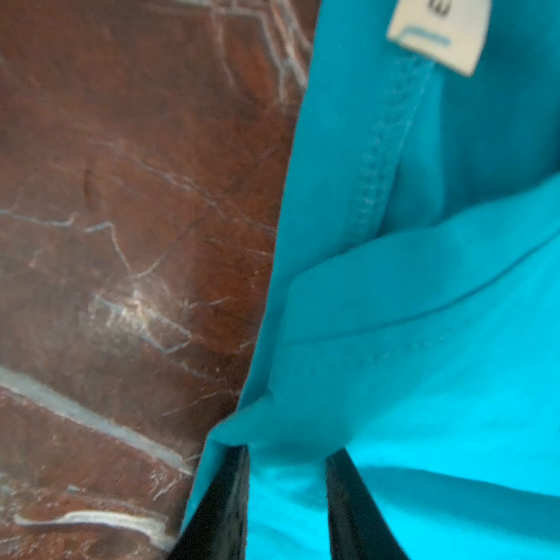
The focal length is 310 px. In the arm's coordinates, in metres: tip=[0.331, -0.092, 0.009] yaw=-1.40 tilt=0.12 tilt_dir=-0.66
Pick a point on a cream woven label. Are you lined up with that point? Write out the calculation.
Cream woven label: at (437, 28)
Where the gripper would land: (281, 450)
Error right in the image ≈ 0.030 m
Error up in the image ≈ 0.100 m
Image right, in the arm's axes = (cos(yaw), sin(yaw)) = (cos(-1.40), sin(-1.40)) = (0.170, -0.985)
Image up, in the arm's axes = (-sin(yaw), cos(yaw)) = (0.985, 0.170)
Move = error right × image right + error up × image up = 0.030 × (0.170, -0.985) + 0.100 × (0.985, 0.170) = (0.104, -0.013) m
New position = tip + move = (0.331, -0.092) + (0.104, -0.013) = (0.435, -0.105) m
Distance to move = √(0.104² + (-0.013)²) = 0.105 m
Lined up (within 0.02 m)? 0.105 ≥ 0.02, so no
